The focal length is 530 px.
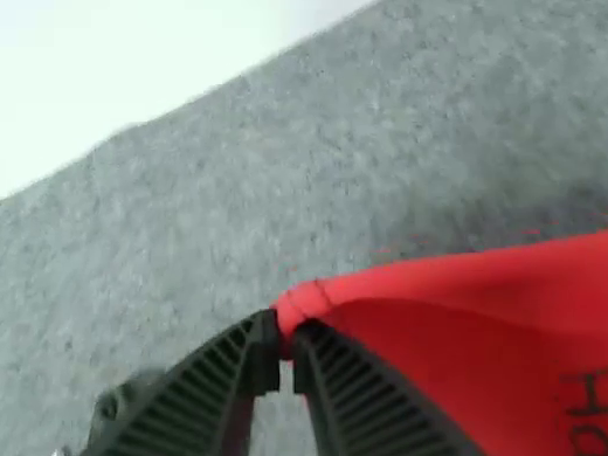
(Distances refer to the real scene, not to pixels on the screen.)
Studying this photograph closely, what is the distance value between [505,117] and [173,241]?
0.197 meters

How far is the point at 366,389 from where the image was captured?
10.1cm

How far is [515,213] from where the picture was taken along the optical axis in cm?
25.2

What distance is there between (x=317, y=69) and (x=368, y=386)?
25.8 centimetres

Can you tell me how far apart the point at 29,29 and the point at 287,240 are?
7.05 inches

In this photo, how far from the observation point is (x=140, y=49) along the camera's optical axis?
0.317 meters

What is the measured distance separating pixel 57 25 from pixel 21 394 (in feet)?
0.686

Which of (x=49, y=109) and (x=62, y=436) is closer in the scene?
(x=62, y=436)

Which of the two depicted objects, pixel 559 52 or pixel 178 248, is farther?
pixel 178 248

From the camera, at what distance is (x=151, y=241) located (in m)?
0.320

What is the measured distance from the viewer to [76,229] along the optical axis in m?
0.343

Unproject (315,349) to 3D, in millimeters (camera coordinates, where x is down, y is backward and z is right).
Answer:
(27, -116, 2)

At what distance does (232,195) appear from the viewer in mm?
313

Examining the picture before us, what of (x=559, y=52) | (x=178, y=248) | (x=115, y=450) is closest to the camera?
(x=115, y=450)

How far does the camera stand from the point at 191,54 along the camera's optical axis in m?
0.330

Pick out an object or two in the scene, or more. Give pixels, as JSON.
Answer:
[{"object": "red shirt", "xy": [526, 352]}]

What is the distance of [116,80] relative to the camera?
1.083ft

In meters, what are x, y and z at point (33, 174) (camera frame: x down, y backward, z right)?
(-0.037, -0.372, -0.188)
